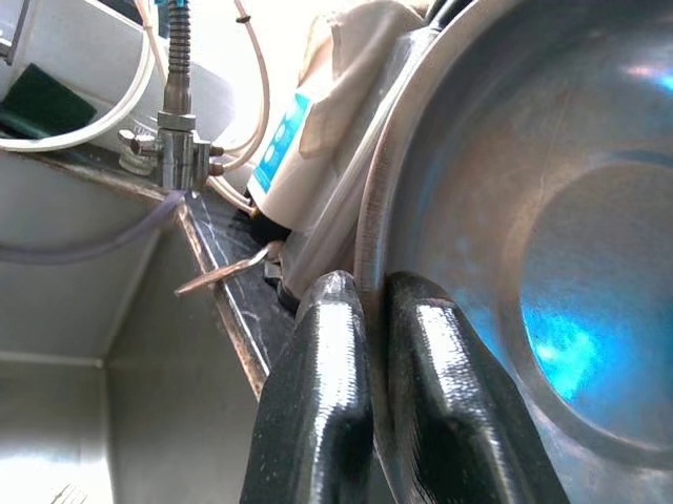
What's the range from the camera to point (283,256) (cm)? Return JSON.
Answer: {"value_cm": 37.9}
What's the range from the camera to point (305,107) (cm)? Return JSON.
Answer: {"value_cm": 41.0}
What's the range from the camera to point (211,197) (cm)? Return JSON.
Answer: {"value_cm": 46.3}
